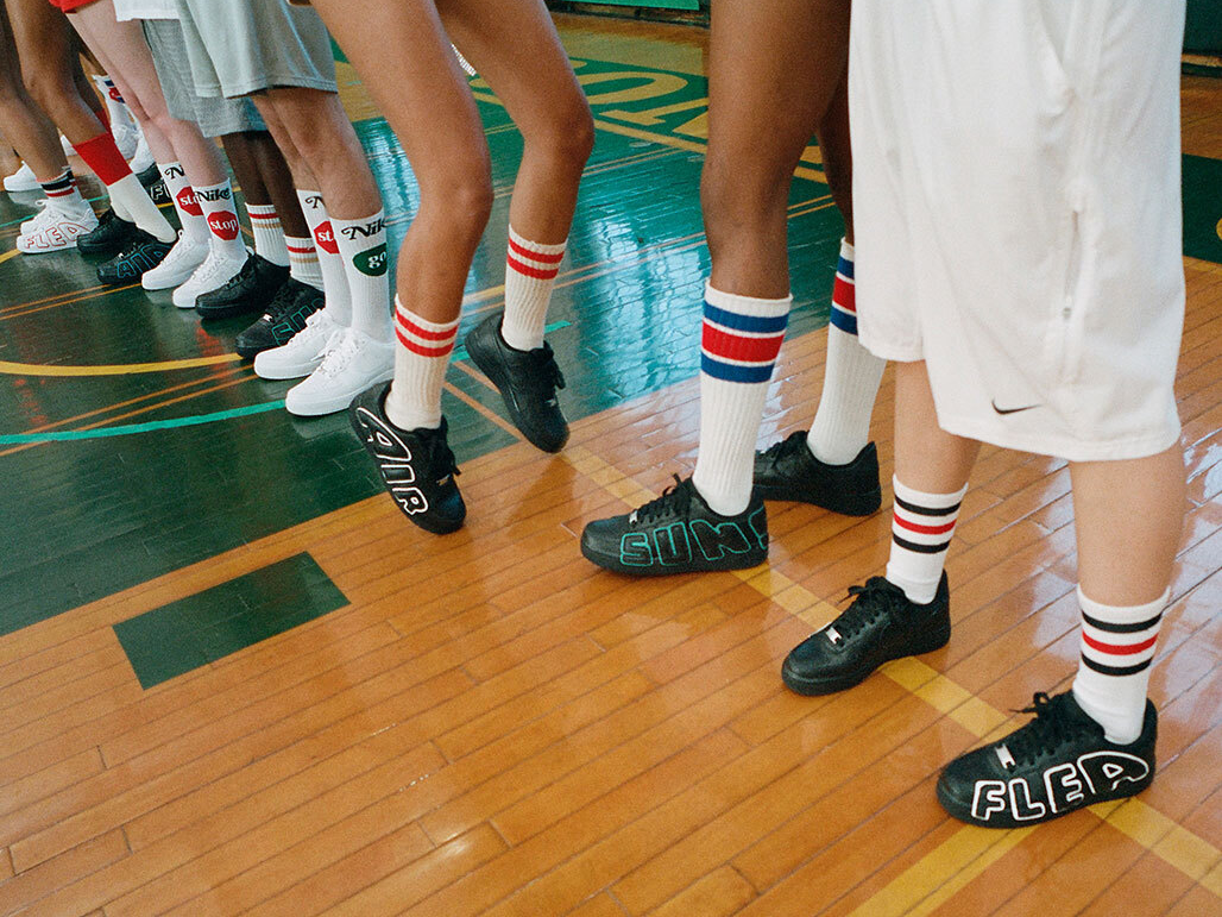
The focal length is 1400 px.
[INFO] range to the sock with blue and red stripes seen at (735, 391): 6.3 feet
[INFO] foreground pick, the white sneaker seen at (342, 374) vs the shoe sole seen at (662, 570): the shoe sole
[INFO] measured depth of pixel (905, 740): 5.7 feet
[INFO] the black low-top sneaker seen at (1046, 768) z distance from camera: 5.3 feet
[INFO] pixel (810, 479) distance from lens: 7.1 feet
